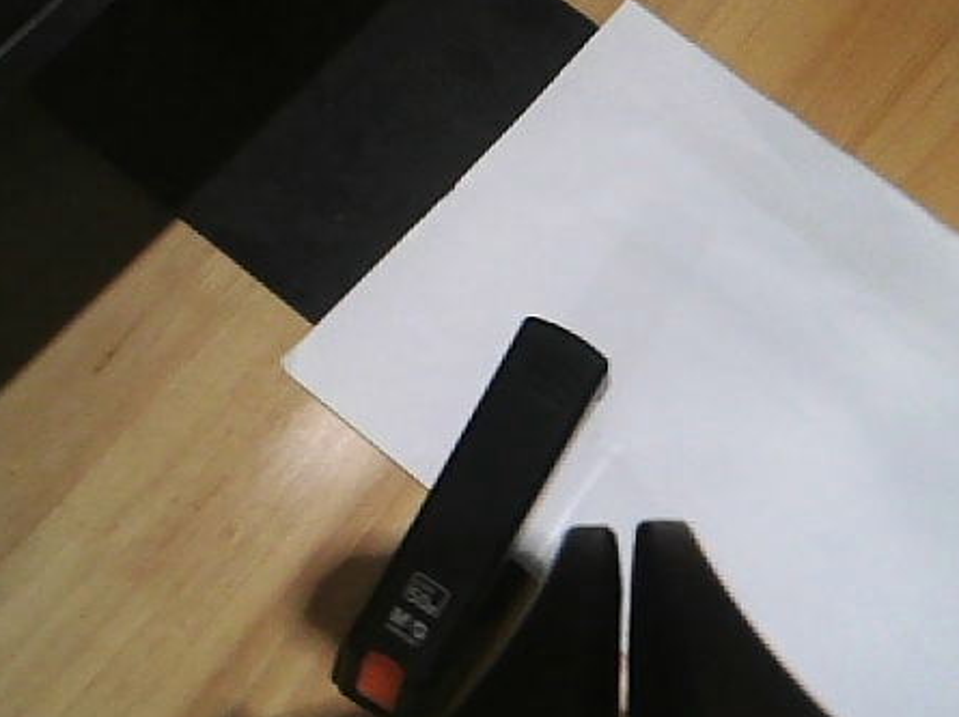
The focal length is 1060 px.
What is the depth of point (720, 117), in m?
0.459
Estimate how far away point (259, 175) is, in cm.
44.7
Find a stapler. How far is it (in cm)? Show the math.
Pixel: (473, 528)
Opposite edges: (425, 499), (512, 547)
Size in the image = sqrt((512 - 425)^2 + (547 - 499)^2) = 99 px
Actual size: about 3.2 cm
Distance from the camera = focal length * actual size / size in the image = 1060 * 3.2 / 99 = 34.3 cm
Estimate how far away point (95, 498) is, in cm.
41.4
